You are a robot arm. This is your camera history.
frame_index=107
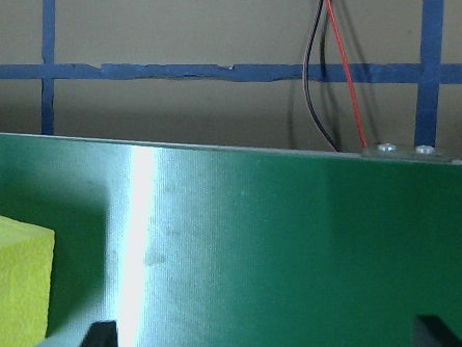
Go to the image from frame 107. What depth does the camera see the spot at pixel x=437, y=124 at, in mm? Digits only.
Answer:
248
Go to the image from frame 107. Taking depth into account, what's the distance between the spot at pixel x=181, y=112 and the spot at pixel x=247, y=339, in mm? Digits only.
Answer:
139
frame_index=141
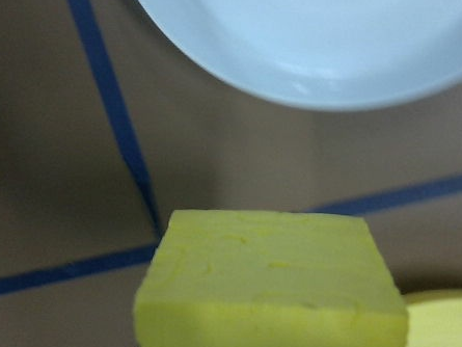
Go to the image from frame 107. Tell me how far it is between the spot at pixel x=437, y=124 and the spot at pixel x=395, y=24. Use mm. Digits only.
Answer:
56
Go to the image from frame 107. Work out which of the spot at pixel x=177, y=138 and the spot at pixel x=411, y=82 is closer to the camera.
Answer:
spot at pixel x=411, y=82
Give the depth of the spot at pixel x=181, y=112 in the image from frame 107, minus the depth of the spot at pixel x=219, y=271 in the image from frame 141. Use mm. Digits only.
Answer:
172
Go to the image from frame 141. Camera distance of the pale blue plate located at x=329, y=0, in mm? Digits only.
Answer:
200
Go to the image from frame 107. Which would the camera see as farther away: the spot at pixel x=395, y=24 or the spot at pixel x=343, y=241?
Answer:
spot at pixel x=395, y=24
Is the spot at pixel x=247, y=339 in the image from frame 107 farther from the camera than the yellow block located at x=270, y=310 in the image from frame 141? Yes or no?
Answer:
yes
